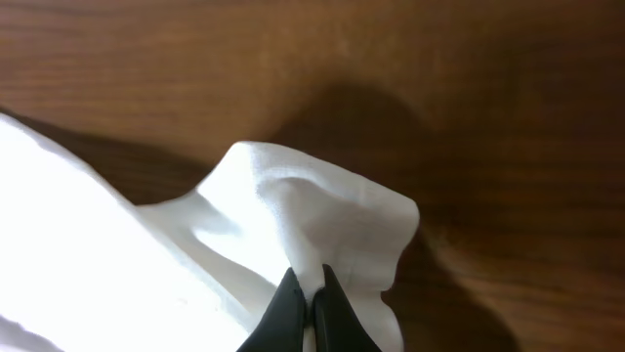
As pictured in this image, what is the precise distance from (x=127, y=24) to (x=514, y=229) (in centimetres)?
19.8

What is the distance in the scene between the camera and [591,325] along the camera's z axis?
0.327 ft

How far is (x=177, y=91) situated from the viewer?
0.503 ft

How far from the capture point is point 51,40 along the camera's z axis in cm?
18.4

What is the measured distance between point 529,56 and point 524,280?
7.4 cm

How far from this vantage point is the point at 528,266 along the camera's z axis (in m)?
0.105

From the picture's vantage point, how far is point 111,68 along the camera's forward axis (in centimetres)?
16.8

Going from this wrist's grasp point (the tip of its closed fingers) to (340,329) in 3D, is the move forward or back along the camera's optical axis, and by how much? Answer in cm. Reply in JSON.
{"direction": "back", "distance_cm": 3.5}

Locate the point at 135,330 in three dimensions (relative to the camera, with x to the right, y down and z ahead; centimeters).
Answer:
(-9.9, 8.8, 17.8)

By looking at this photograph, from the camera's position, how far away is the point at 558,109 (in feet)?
0.327

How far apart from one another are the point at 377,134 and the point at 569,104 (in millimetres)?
60

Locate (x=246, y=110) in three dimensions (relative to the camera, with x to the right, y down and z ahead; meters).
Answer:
(-0.028, -0.028, 0.140)

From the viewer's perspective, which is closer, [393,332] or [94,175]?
[393,332]

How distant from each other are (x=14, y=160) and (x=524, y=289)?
11.00 inches

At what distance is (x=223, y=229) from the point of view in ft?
0.492

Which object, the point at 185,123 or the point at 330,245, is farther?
the point at 185,123

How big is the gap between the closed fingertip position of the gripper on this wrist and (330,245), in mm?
38

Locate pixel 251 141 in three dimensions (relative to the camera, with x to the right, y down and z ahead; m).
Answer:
(-0.026, -0.015, 0.140)

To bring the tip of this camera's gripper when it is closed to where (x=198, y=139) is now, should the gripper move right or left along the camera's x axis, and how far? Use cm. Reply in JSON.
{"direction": "left", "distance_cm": 5.2}

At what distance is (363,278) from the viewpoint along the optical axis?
128mm

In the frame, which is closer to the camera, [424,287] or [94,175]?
[424,287]

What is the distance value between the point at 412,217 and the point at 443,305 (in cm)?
3.4

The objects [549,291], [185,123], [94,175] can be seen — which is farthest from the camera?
[94,175]

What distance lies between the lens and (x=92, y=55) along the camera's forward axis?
0.568ft

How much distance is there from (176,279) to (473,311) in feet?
0.445

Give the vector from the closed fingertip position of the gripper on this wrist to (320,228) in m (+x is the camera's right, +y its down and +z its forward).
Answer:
(0.005, -0.013, 0.035)

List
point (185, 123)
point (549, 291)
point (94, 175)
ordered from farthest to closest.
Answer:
1. point (94, 175)
2. point (185, 123)
3. point (549, 291)
